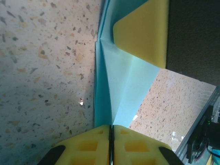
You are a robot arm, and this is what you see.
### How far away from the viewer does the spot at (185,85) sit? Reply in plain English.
About 22.1 cm from the camera.

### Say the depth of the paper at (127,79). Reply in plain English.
Close to 11.2 cm.

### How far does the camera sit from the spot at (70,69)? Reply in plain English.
Approximately 7.6 cm.

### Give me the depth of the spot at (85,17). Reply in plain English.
Estimated at 7.7 cm.

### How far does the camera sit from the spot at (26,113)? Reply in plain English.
6.4 cm from the camera.

